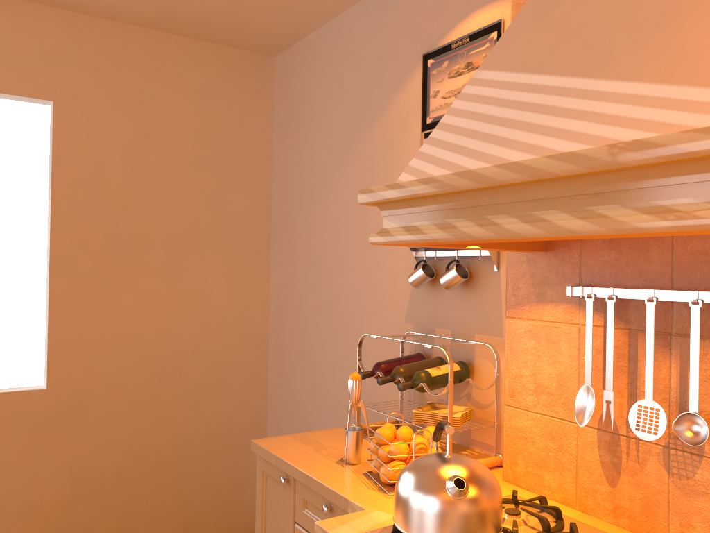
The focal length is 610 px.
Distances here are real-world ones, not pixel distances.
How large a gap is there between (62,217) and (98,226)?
0.17 meters

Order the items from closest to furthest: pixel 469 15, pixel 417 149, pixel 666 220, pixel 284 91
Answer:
pixel 666 220 < pixel 469 15 < pixel 417 149 < pixel 284 91

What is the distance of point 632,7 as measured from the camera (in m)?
1.10

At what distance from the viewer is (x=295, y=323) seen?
3.25 m

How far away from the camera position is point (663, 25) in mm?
1013

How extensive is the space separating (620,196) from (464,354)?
51.2 inches

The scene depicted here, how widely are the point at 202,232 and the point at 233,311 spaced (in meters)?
0.47

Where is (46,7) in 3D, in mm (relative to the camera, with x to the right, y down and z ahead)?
(-1450, -1218, 2892)

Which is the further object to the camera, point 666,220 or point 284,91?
point 284,91

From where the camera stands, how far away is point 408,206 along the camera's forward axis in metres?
1.36

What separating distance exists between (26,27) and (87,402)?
1789mm

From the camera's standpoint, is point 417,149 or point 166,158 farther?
point 166,158

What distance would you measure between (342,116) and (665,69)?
2042 millimetres

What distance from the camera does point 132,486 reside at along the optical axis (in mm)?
3115

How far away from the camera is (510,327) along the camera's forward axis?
179 cm

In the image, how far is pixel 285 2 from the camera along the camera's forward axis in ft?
9.21

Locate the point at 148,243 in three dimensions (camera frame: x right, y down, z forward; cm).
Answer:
(-106, -12, 315)

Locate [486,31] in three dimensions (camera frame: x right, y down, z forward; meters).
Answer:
(0.45, -0.80, 2.10)

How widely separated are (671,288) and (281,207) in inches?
92.7

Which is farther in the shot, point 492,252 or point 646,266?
point 492,252

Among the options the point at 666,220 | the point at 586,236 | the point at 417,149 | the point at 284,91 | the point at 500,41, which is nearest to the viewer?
the point at 666,220

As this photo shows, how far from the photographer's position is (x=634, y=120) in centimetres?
96

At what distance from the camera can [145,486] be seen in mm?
3148
